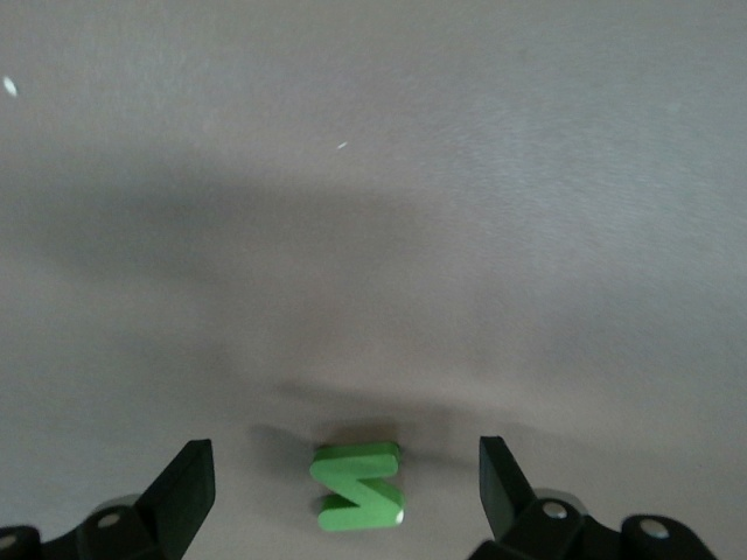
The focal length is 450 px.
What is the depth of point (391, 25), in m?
0.140
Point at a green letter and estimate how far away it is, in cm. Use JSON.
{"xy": [358, 487], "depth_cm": 16.0}
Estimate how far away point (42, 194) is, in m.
0.153
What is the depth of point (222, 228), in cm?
15.3
